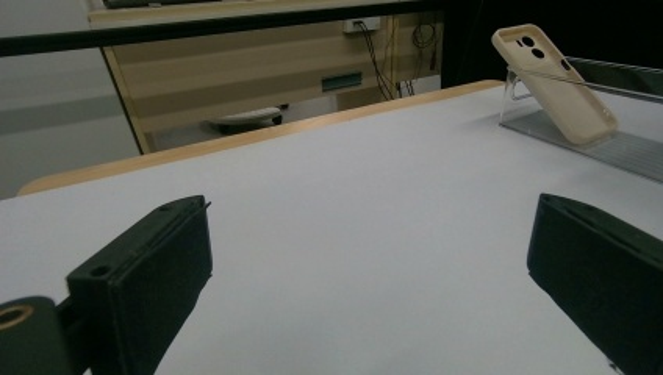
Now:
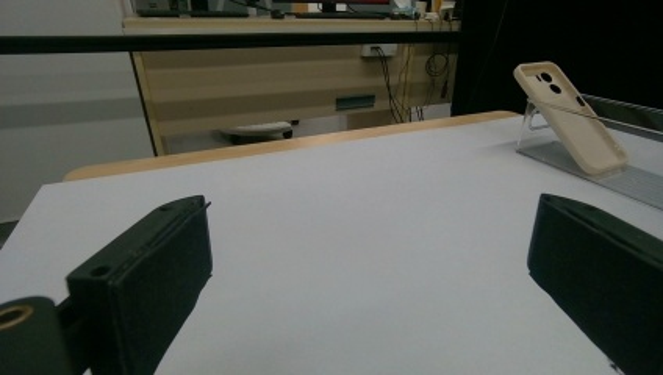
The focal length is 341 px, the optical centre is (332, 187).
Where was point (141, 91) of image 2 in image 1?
[118, 88]
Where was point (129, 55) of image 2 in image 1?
[100, 51]
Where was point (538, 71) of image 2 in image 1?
[519, 35]
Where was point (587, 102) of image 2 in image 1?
[572, 65]
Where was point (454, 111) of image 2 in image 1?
[443, 83]
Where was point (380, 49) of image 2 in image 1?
[363, 23]
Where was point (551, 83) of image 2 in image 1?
[533, 48]
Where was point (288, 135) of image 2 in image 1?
[278, 120]
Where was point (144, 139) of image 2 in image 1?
[127, 138]
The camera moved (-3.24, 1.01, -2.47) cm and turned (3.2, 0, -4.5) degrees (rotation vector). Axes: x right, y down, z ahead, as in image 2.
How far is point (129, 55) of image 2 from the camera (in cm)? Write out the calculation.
In image 1: (100, 51)
Lens distortion: small
Without the rotation = (100, 51) rotated by (-3.2, 0, 4.5) degrees = (115, 55)
Shift in x = 115 - 129 = -14 px
Pixels from centre = 115 - 332 = -217 px
Depth = (focal length · move right - pixels from centre · move ahead) / shift = (341 · (-3.24) - (-217) · (-2.47)) / (-14) = (-1104.84 - 535.99) / (-14) = -1640.83 / (-14) = 117.2 cm
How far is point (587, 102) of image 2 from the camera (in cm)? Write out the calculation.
In image 1: (572, 65)
Lens distortion: small
Without the rotation = (572, 65) rotated by (-3.2, 0, 4.5) degrees = (576, 105)
Shift in x = 576 - 587 = -11 px
Pixels from centre = 576 - 332 = 244 px
Depth = (focal length · move right - pixels from centre · move ahead) / shift = (341 · (-3.24) - 244 · (-2.47)) / (-11) = (-1104.84 - (-602.68)) / (-11) = -502.16 / (-11) = 45.7 cm
